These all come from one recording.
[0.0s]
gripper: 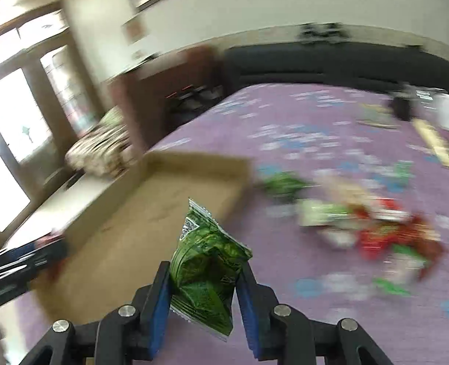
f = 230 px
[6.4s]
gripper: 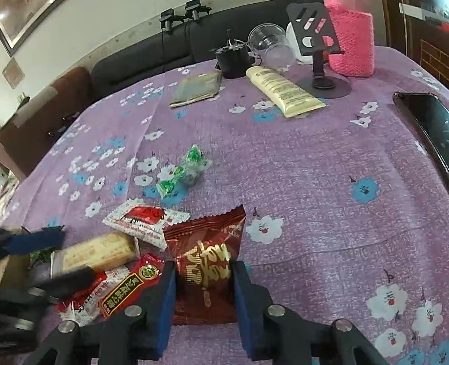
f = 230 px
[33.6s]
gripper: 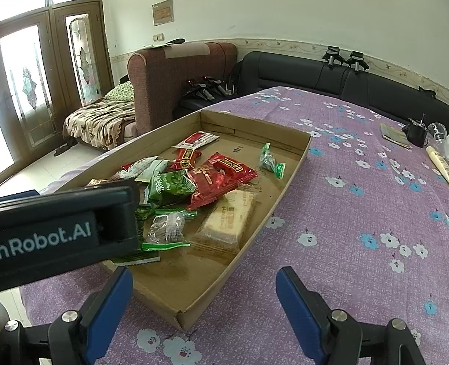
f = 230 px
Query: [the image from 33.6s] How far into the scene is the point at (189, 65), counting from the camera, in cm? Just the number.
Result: 139.0
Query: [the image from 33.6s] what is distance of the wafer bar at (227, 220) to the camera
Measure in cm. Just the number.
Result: 20.1
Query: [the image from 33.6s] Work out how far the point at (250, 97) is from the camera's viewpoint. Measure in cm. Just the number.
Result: 59.8
